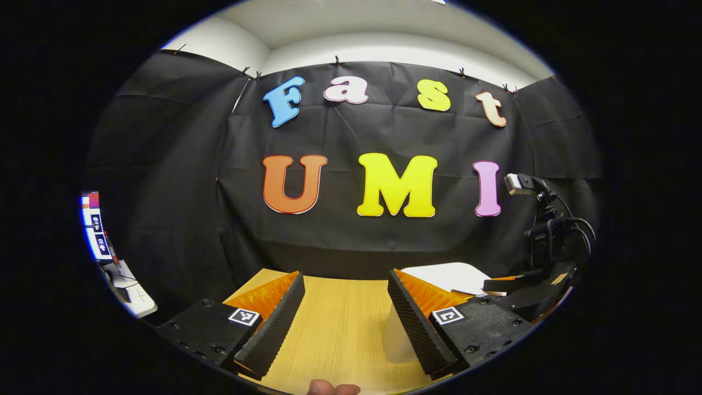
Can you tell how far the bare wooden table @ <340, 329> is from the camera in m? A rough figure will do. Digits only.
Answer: 0.36
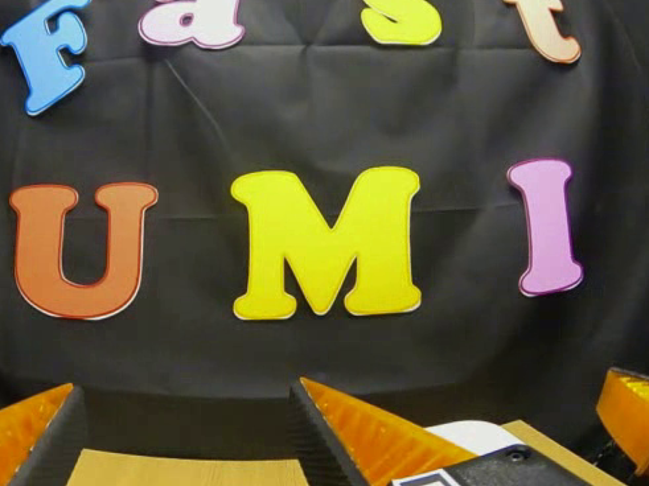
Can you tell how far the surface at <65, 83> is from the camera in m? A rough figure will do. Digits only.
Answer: 0.69
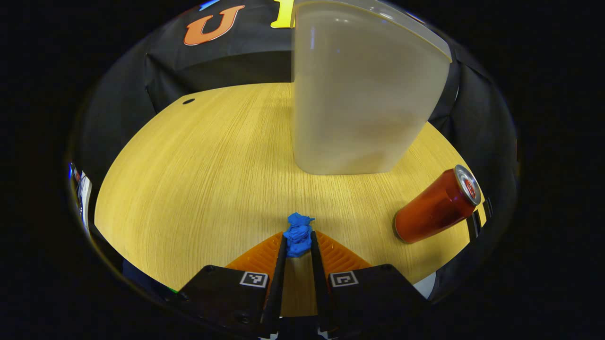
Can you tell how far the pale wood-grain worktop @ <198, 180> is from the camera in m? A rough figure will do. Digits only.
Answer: 0.18
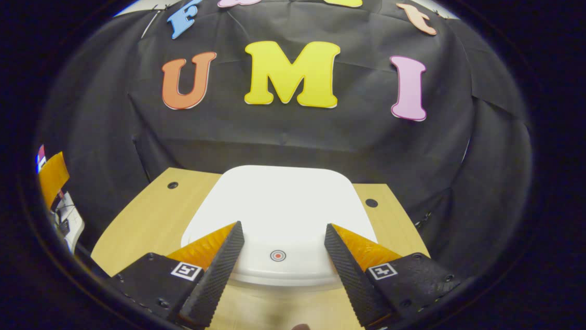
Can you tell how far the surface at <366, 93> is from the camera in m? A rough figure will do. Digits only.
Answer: 0.51
